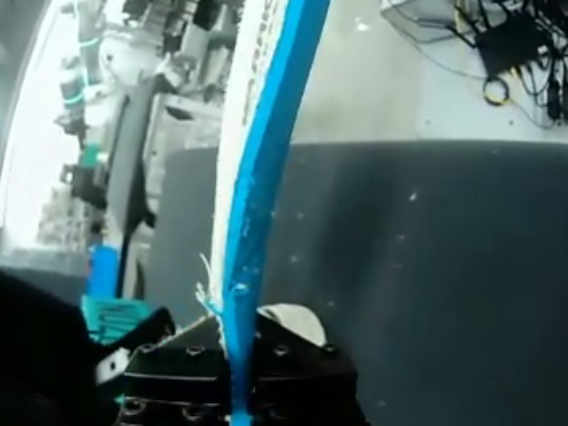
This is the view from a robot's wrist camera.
Checking: how far is the insole located at <278, 87> from my camera right now (cm)? Roughly is fine. Say it as you would aloud.

Six centimetres.

What distance is the surface at <26, 52> from the camera at (cm)? Roughly is fine. Say it as you would aloud.

Three hundred sixty-four centimetres.

Determine whether the surface at <392, 258> is located at a distance greater than 40 centimetres from the camera.

Nope.

ok so the surface at <428, 421> and the surface at <137, 65>, which one is further away from the camera in this shot

The surface at <137, 65>.

Depth reading at the surface at <128, 279> (cm)? Roughly is fine. Say it as you would aloud.

One hundred thirty-eight centimetres.

How much distance separates the camera from the surface at <363, 118> (cm)? Roughly is fine. Say it as you would aloud.

One hundred twenty-eight centimetres.

